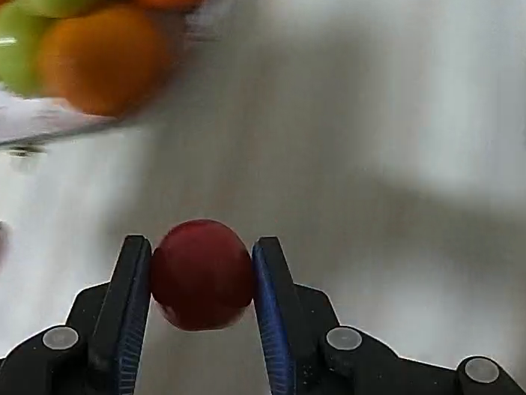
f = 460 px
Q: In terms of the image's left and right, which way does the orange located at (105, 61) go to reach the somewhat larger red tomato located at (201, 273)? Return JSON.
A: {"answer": "right"}
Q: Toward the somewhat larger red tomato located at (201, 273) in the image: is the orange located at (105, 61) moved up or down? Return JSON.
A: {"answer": "down"}
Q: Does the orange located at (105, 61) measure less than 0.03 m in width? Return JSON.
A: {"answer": false}
